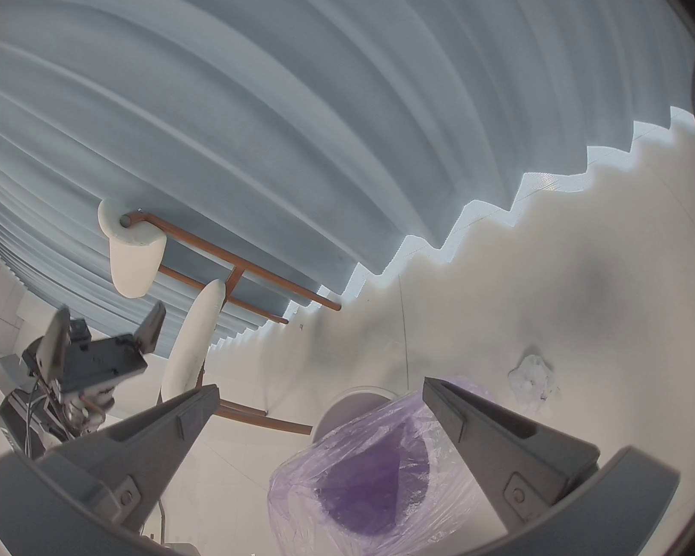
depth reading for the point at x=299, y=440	64.1 centimetres
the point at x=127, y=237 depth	31.8 centimetres
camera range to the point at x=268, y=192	45.3 centimetres
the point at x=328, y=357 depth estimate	75.1 centimetres
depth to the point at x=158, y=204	51.7 centimetres
